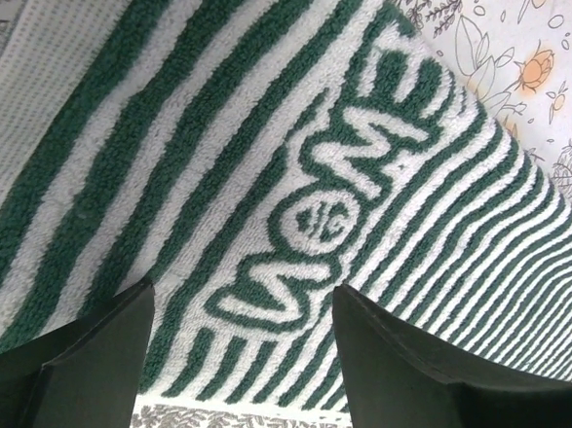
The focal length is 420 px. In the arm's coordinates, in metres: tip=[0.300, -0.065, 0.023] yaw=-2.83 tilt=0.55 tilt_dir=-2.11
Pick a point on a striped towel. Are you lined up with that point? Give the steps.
Striped towel: pixel (234, 148)
Where the gripper would land: (225, 269)
Offset right in the image: about 0.006 m
Offset up in the image: about 0.047 m
Image right, in the arm's axes = (cos(yaw), sin(yaw)) = (cos(-2.83), sin(-2.83)) = (-0.952, -0.307)
Image up, in the arm's axes = (-sin(yaw), cos(yaw)) = (0.307, -0.952)
Move = offset right * image right + offset up * image up = 0.006 * (-0.952, -0.307) + 0.047 * (0.307, -0.952) = (0.009, -0.047) m
Target = tip + move = (0.300, -0.065) + (0.009, -0.047) = (0.309, -0.112) m
Length of the move = sqrt(0.009^2 + (-0.047)^2) = 0.048 m
Lined up (within 0.02 m)? 0.048 >= 0.02, so no
